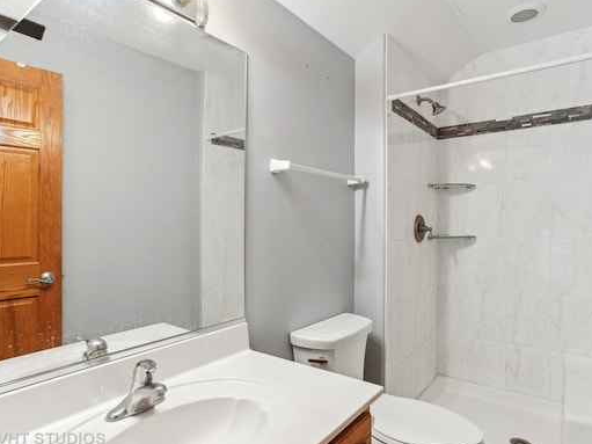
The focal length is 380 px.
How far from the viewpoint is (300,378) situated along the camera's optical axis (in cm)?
109

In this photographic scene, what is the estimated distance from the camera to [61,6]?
92cm

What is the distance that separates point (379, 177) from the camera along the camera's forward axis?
1931mm

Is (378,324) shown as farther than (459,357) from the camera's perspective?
No

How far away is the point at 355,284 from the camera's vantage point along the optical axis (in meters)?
2.01

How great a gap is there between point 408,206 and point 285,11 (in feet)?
3.93

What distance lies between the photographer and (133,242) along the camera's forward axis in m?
1.08

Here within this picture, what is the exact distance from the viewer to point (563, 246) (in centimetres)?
222

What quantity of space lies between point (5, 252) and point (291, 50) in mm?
1240

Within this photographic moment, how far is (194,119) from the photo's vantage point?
4.02ft

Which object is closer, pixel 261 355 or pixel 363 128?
pixel 261 355

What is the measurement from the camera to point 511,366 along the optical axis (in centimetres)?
239

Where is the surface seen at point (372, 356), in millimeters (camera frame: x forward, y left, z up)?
(1953, -395, -689)

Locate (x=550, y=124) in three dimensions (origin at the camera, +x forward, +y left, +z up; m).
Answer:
(2.24, -1.55, 0.59)

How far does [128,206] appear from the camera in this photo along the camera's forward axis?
1.07 meters

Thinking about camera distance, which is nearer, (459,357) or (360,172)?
(360,172)

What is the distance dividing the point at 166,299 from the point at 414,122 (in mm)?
1719

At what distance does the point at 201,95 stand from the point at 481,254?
2.09m

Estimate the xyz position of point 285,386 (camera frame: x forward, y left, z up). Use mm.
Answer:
(1043, 27, -446)

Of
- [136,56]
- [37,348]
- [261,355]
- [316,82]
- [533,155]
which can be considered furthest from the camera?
[533,155]

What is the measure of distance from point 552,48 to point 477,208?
3.49ft

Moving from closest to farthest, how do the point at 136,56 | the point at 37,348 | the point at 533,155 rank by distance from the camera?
the point at 37,348, the point at 136,56, the point at 533,155

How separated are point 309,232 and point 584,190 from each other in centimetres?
169
